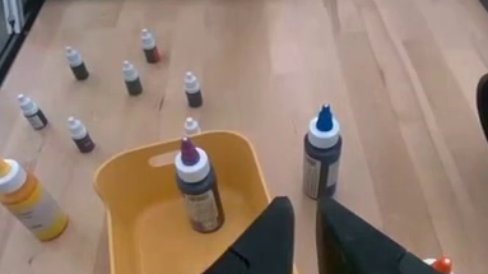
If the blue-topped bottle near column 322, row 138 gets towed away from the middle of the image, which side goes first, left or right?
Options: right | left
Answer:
right
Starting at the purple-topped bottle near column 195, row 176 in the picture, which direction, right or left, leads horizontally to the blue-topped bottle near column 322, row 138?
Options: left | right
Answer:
right
